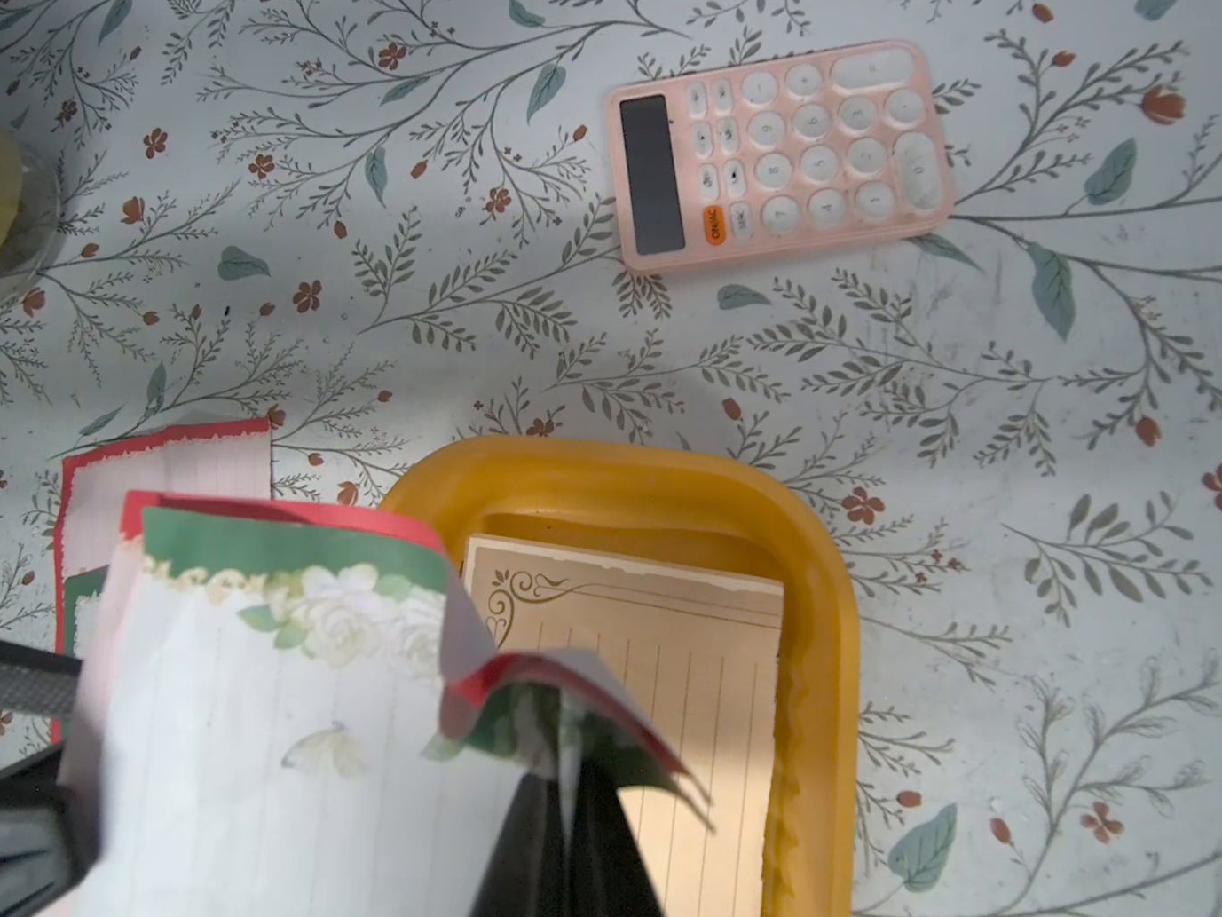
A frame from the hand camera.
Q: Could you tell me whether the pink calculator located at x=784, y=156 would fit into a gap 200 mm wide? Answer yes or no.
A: Yes
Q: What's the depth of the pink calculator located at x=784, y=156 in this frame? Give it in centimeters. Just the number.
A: 26.5
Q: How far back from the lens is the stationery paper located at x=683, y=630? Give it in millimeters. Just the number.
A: 237
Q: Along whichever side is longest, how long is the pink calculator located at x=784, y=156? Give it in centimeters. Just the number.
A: 14.3
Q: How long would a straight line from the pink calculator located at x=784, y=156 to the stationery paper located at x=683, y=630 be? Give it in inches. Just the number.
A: 7.7
